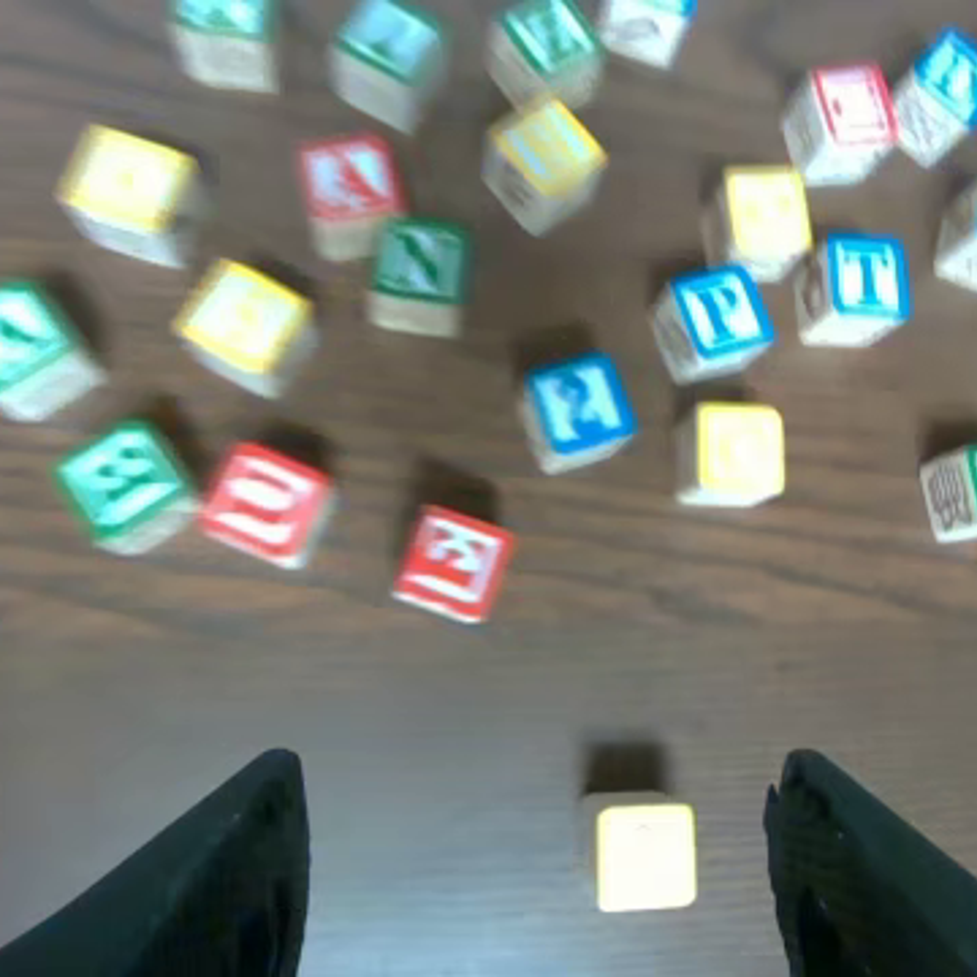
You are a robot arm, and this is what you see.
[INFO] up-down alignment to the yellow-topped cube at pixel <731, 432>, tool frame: Down by 4.4 centimetres.
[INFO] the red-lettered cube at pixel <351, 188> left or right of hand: Left.
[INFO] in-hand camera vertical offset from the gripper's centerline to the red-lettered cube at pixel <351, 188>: Up by 3.2 centimetres.
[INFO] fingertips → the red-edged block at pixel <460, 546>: 18.9 centimetres.
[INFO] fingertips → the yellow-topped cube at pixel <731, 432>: 22.5 centimetres.
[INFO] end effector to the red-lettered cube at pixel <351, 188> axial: 24.5 centimetres.
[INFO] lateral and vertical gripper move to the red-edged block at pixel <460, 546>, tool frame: Left by 2.2 centimetres / down by 6.9 centimetres.
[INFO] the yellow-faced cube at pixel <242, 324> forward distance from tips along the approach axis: 21.0 centimetres.
